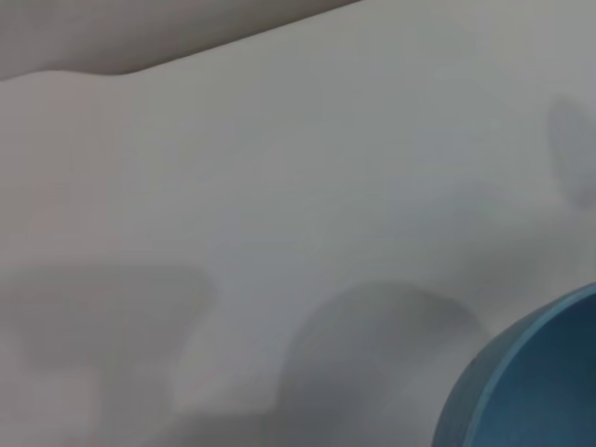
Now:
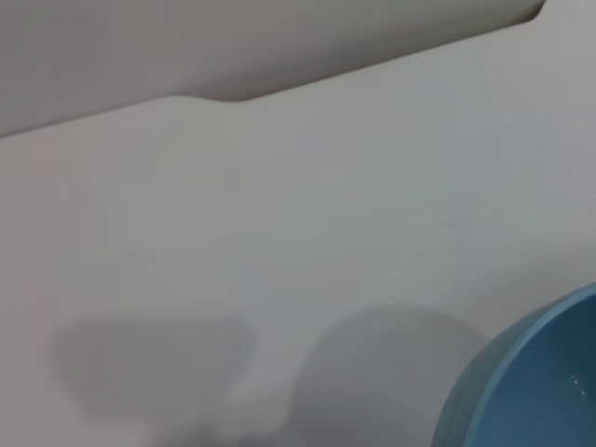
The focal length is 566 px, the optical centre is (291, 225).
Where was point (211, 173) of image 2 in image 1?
[88, 167]
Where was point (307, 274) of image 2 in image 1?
[204, 283]
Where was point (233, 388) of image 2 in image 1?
[116, 429]
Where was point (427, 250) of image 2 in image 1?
[340, 243]
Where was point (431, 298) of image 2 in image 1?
[344, 299]
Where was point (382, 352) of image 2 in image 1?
[290, 367]
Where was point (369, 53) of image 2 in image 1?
[275, 12]
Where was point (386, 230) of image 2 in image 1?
[293, 224]
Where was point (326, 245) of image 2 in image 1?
[226, 246]
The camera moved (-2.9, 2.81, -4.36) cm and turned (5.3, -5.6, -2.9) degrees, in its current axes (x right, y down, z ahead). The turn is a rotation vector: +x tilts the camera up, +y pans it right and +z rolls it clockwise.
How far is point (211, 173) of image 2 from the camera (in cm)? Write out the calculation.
Same point in image 1: (88, 167)
Lens distortion: small
Without the rotation = (88, 167) rotated by (-5.3, 5.6, 2.9) degrees = (151, 212)
Parallax in x = 151 - 211 = -60 px
Pixels from centre = 151 - 291 = -140 px
Depth = (focal length * move right - pixels from centre * move ahead) / parallax = (566 * (-2.9) - (-140) * (-4.36)) / (-60) = (-1641.4 - 610.4) / (-60) = -2251.8 / (-60) = 37.5 cm
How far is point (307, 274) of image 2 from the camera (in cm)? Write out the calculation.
Same point in image 1: (204, 283)
Lens distortion: small
Without the rotation = (204, 283) rotated by (-5.3, 5.6, 2.9) degrees = (255, 333)
Parallax in y = 333 - 274 = 59 px
Pixels from centre = 333 - 225 = 108 px
Depth = (focal length * move down - pixels from centre * move ahead) / parallax = (566 * 2.81 - 108 * (-4.36)) / 59 = (1590.46 - (-470.88)) / 59 = 2061.34 / 59 = 34.9 cm
